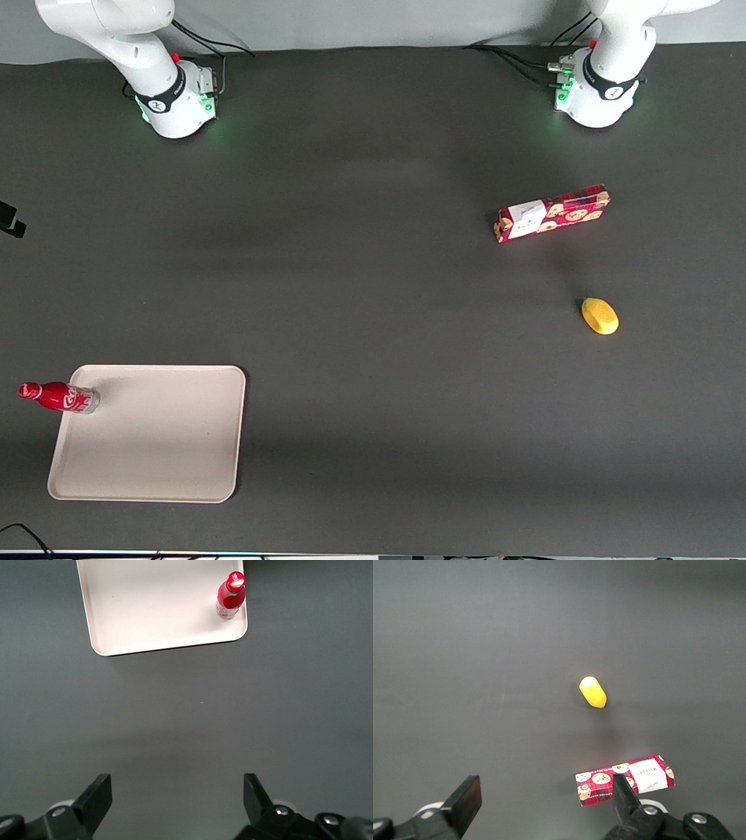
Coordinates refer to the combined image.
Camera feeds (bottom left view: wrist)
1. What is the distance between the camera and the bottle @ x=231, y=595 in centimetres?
38.0
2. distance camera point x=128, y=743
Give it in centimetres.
58.8
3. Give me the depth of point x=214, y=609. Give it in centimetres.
52.3
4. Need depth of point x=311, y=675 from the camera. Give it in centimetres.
53.0
